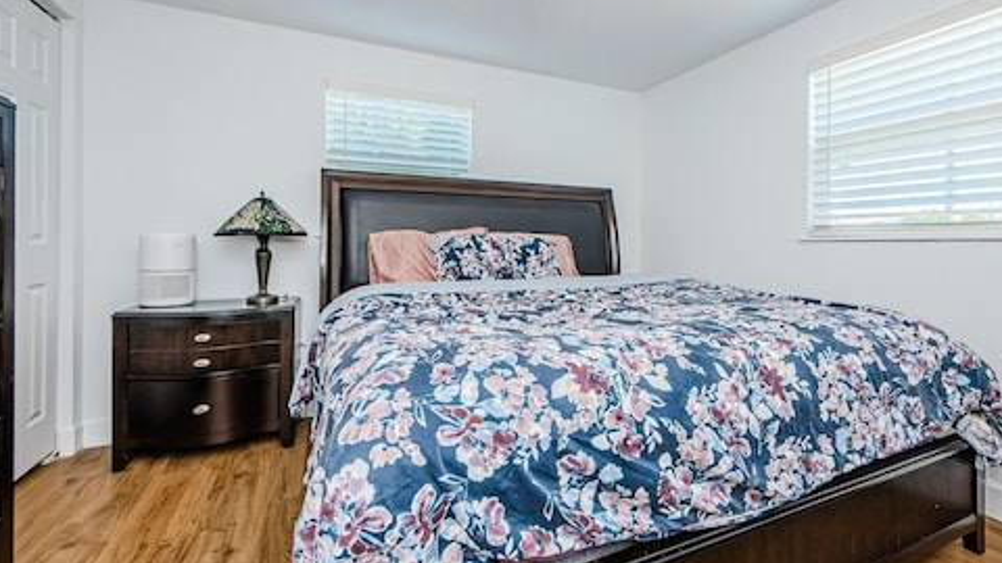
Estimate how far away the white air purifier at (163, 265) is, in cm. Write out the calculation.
Edges: (167, 232), (167, 307)
Real size ≈ 37.8 cm
Size in the image = 307 − 232 = 75 px
Focal length ≈ 530 px
Distance from the camera = focal length × real size / size in the image = 530 × 37.8 / 75 = 267.1 cm
